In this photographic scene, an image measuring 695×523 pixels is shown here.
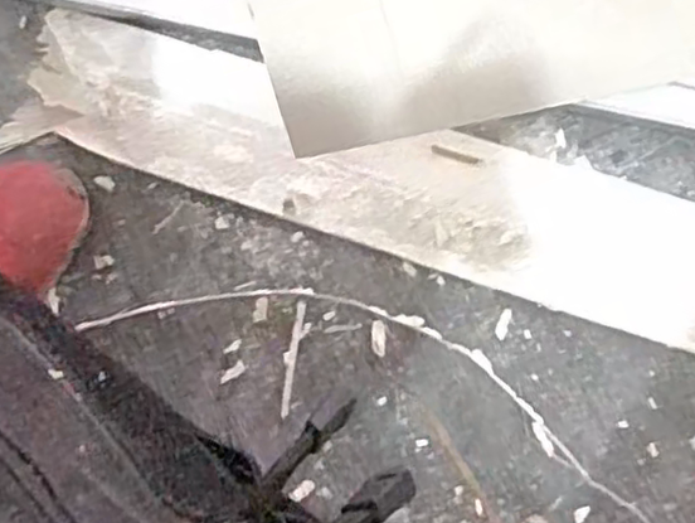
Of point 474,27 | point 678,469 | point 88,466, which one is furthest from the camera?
point 678,469

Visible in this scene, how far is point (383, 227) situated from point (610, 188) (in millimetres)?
167

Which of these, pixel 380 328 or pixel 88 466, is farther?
pixel 380 328

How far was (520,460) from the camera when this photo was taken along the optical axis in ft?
1.97

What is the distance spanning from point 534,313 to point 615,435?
0.10 metres

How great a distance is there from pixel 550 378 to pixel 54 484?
449mm

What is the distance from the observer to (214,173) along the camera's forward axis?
61.7 cm

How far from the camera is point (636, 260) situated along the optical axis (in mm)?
598

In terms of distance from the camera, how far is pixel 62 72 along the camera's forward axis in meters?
0.63

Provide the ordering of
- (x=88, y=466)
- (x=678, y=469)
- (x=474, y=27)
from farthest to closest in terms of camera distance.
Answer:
(x=678, y=469) > (x=474, y=27) > (x=88, y=466)

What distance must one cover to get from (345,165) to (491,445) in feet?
0.73

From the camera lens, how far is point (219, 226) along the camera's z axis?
622 mm

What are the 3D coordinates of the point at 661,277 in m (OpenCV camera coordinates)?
(0.226, 0.012, 0.596)

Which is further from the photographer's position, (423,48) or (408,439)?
(408,439)

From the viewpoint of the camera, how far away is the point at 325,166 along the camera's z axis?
2.004ft

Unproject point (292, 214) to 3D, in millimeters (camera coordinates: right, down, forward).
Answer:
(-39, -35, 611)

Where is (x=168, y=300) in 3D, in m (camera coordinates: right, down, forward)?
(-0.126, 0.026, 0.620)

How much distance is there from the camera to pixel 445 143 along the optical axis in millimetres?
607

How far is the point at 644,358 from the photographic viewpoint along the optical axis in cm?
59.7

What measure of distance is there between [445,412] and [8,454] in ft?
1.43

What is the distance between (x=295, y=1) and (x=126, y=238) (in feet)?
0.92

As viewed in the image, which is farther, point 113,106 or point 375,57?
point 113,106

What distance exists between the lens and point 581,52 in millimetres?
377
